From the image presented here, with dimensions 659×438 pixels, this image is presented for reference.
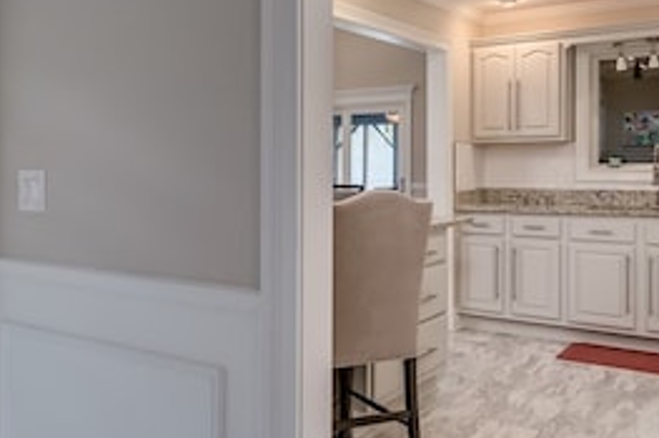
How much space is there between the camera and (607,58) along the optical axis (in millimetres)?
6061

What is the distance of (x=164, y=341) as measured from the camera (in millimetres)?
1871

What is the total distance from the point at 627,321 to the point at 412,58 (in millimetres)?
2926

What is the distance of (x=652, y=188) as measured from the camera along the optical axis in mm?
5906

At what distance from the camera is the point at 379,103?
720 centimetres

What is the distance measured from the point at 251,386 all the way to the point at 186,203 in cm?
47

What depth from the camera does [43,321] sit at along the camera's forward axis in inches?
82.7

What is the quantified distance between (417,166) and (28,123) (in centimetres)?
519

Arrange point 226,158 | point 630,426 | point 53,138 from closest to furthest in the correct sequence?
point 226,158 → point 53,138 → point 630,426

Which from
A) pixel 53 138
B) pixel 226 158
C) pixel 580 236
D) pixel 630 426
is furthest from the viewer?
pixel 580 236

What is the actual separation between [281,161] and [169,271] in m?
0.46

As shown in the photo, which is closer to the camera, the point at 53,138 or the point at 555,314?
the point at 53,138

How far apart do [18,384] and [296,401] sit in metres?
1.01

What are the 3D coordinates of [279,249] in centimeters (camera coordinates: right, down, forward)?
(-12, 6, 166)

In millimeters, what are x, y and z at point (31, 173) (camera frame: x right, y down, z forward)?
(-906, -136, 2118)

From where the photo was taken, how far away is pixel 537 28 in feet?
20.1

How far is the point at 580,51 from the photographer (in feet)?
19.9

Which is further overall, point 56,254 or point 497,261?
point 497,261

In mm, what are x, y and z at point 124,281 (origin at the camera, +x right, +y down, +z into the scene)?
(-555, 166, 1926)

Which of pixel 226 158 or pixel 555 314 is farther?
pixel 555 314

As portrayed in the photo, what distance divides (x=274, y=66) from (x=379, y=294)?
1386 mm

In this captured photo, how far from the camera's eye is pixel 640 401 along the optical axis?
4348mm

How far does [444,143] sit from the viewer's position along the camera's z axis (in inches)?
232
